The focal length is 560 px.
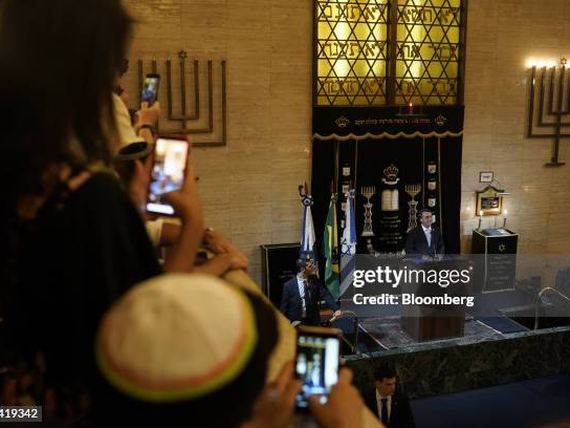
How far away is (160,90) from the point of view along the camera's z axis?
6959 mm

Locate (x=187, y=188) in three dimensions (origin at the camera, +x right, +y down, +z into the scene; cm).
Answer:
(-23, -6, 133)

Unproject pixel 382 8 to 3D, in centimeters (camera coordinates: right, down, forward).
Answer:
(130, -272, 748)

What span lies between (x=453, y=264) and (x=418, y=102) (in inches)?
91.4

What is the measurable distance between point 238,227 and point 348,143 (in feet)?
6.08

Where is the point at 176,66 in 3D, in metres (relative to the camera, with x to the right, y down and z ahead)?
(-1.33, -1.80, 6.87)

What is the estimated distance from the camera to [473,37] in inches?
310

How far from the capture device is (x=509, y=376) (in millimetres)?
5712

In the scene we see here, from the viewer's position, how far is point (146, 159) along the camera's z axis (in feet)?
4.94

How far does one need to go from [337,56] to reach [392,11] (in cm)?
94

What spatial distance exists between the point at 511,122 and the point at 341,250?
331 cm

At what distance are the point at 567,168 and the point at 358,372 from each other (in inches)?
223

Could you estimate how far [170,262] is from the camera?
1207 millimetres

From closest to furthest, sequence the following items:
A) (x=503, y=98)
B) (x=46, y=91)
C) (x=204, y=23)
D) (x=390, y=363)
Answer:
(x=46, y=91) → (x=390, y=363) → (x=204, y=23) → (x=503, y=98)

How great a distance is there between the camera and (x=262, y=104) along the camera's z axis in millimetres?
7280

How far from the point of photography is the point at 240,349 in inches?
28.3

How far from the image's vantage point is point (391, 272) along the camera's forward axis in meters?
7.49

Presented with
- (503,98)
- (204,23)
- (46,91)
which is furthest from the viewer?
(503,98)

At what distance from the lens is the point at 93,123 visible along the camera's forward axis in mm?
928

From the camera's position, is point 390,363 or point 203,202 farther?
point 203,202

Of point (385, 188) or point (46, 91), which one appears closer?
point (46, 91)

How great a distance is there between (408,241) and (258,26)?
11.0ft

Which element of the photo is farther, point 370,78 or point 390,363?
point 370,78
